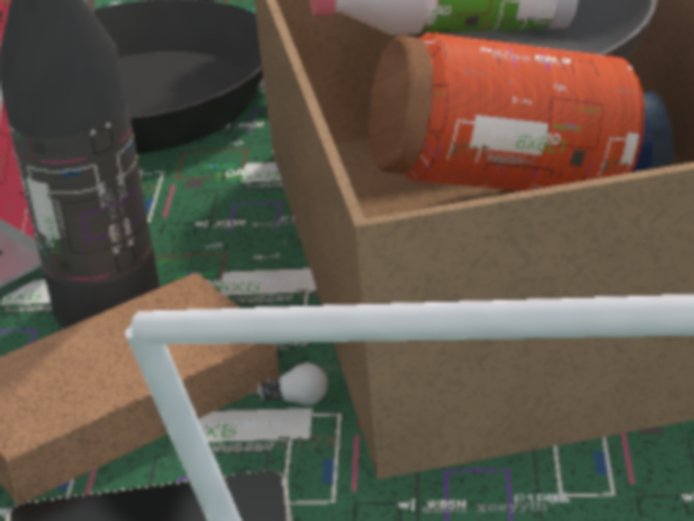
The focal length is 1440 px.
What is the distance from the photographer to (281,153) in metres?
1.079

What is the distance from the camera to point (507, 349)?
79.0 centimetres

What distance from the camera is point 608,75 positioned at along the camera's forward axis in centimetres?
87.2

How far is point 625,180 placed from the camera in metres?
0.746

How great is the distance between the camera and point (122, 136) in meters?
0.908

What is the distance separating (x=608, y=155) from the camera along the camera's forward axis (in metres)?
0.867

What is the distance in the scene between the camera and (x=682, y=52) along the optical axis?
1.049 m

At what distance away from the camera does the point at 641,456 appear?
82.1 cm
